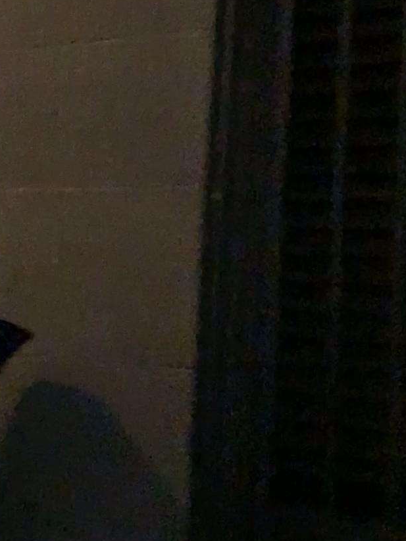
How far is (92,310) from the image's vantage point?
5.94ft

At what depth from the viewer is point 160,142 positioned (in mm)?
1785

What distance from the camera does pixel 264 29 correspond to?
1.94m

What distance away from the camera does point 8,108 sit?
1926mm

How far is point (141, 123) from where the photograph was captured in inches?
71.0

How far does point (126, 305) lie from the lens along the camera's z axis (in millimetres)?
1783
